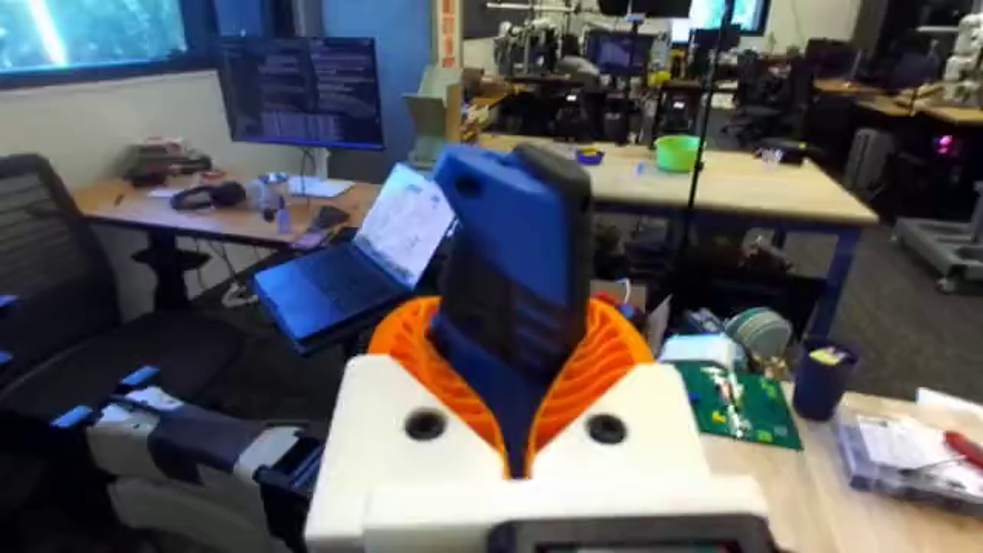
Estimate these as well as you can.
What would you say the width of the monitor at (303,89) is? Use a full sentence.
Edge to edge, the monitor at (303,89) spans 0.37 m.
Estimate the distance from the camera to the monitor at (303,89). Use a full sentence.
The distance from the camera to the monitor at (303,89) is 1.96 m.
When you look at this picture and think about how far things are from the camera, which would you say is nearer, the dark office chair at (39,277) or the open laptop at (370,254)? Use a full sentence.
The nearer to the camera, of the dark office chair at (39,277) and the open laptop at (370,254), is the open laptop.
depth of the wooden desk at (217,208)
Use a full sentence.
In this image, the depth of the wooden desk at (217,208) is roughly 1.90 m.
